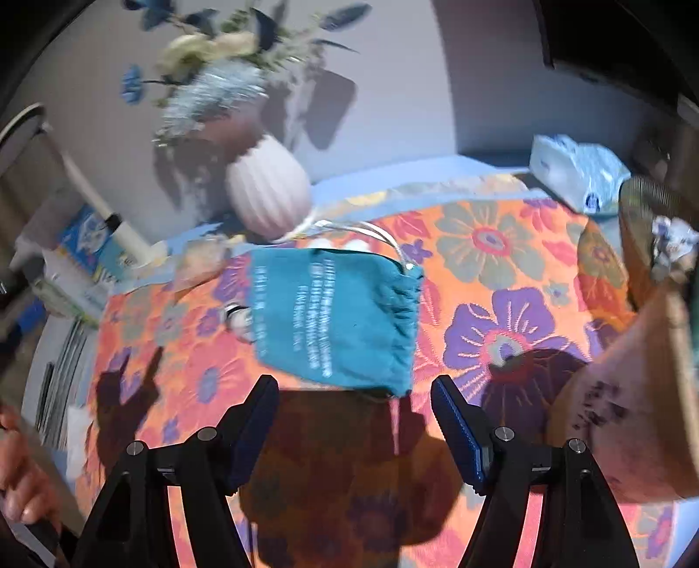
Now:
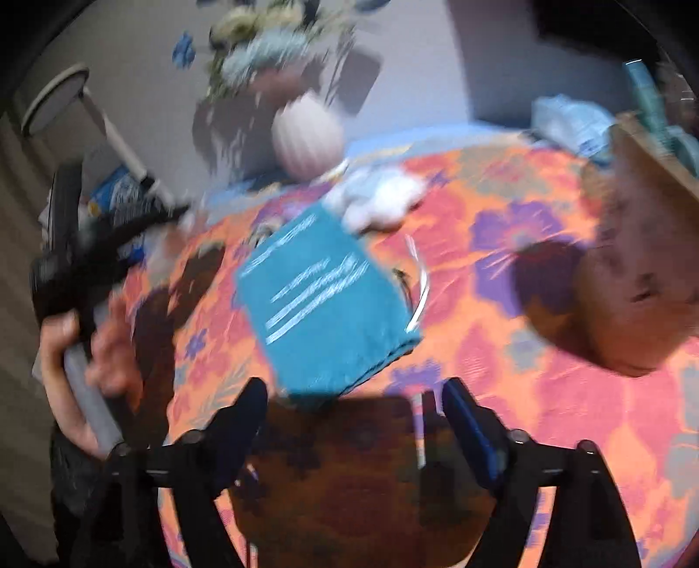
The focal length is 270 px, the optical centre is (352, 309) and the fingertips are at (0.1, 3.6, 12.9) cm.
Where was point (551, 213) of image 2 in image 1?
[541, 305]
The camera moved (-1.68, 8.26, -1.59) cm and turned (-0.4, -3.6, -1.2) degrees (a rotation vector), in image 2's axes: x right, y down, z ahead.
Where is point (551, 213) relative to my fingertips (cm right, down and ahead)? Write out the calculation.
Same point in image 1: (541, 305)
Lens distortion: too large to triangulate
Depth ≈ 17.7 cm
Right of the camera ≈ 17.3 cm
Down from the camera ≈ -8.4 cm
From the fingertips = (right, down, depth) - fingertips = (17.3, -8.4, 17.7) - (0.1, 3.6, 12.9) = (17.2, -12.0, 4.8) cm
Between the fingers? no
